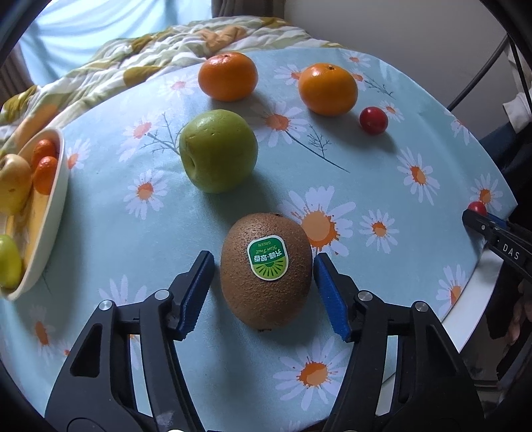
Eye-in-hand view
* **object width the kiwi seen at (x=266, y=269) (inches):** 1.8
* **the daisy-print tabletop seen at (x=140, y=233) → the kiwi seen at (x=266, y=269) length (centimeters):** 9.7
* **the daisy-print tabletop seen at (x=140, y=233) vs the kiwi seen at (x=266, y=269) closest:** kiwi
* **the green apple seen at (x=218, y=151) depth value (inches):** 4.2
